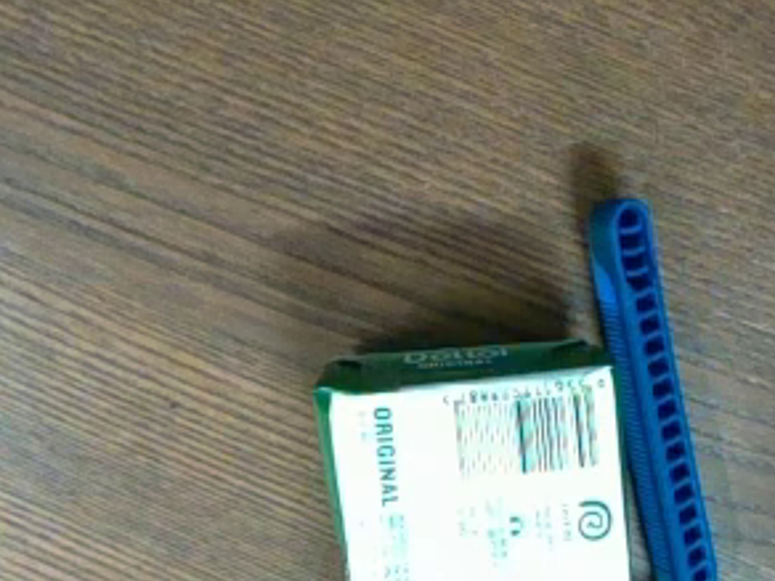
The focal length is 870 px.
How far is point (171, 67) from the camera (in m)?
0.181
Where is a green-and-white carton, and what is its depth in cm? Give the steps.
Pixel: (473, 460)
Edges: (335, 510), (623, 490)
Size in the image = √((623 - 335)² + (510 - 490)²) = 289 px
True size ≈ 5.2 cm
Distance from the camera = focal length · true size / size in the image = 870 · 5.2 / 289 = 15.7 cm
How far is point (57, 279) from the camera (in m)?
0.181
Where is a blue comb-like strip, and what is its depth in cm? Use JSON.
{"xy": [619, 224], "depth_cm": 17.5}
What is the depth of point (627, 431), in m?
0.178
